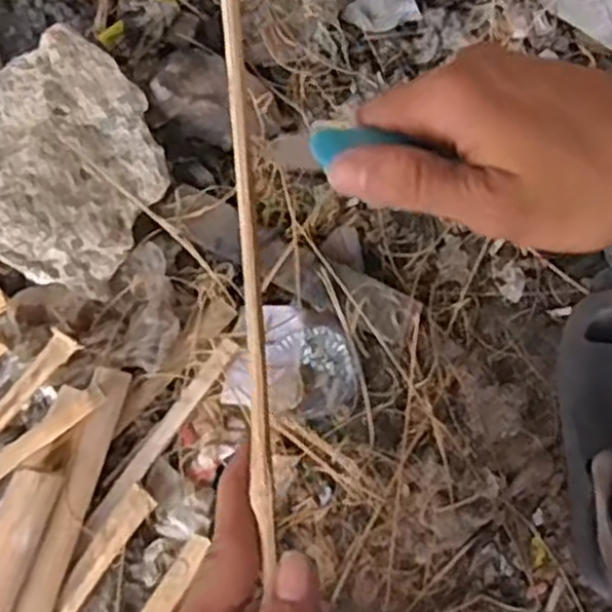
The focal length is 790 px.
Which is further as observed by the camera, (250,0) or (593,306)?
(250,0)

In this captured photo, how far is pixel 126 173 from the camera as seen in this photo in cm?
80.8

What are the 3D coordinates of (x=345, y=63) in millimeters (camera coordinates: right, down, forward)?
(44, -273, 863)

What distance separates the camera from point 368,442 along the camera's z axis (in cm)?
76.9

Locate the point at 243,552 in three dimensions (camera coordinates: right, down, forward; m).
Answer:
(-0.022, 0.092, 0.318)

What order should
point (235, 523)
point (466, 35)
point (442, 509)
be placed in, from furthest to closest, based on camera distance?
1. point (466, 35)
2. point (442, 509)
3. point (235, 523)

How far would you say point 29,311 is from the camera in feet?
2.72

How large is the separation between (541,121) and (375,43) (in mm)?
653

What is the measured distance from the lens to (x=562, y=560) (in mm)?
745

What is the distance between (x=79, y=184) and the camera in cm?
79.0

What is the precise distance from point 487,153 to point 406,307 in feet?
1.67

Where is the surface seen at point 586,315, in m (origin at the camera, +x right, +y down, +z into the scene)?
(0.268, 0.010, 0.734)

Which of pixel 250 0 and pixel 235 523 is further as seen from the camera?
pixel 250 0

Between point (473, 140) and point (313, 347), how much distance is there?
532mm

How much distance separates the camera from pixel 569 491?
2.472 ft

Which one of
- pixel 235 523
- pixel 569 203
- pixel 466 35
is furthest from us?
pixel 466 35

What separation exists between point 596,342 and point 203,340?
0.37 m

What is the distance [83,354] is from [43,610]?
0.727ft

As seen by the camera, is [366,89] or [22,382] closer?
[22,382]

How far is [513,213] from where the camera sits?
0.899ft

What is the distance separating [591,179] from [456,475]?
20.26 inches

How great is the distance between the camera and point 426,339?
0.78 meters

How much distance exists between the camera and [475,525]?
0.74 metres
